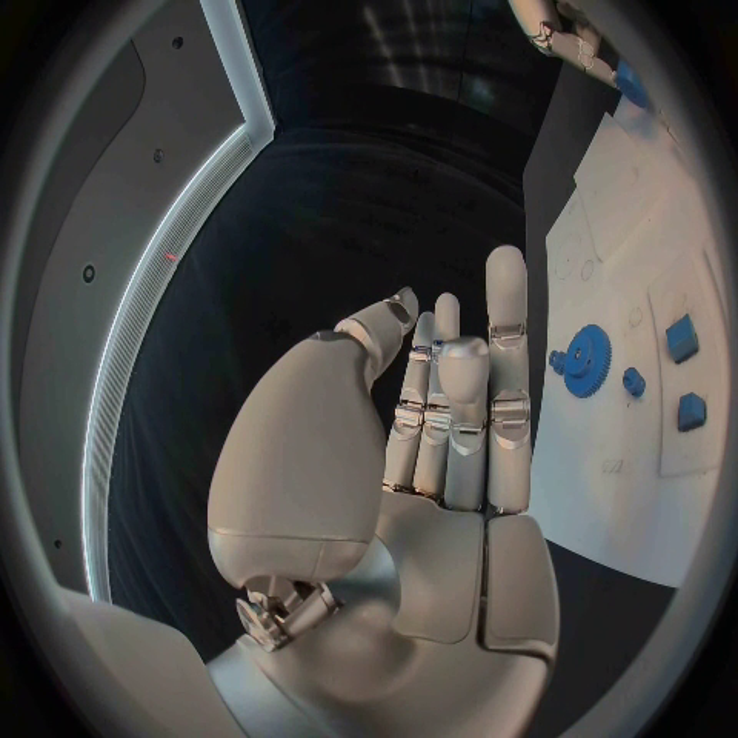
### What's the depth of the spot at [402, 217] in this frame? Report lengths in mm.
724 millimetres

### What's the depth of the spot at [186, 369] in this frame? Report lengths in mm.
692 millimetres

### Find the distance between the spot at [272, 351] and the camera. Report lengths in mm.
661 millimetres

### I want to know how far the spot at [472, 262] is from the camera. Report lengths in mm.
656 millimetres

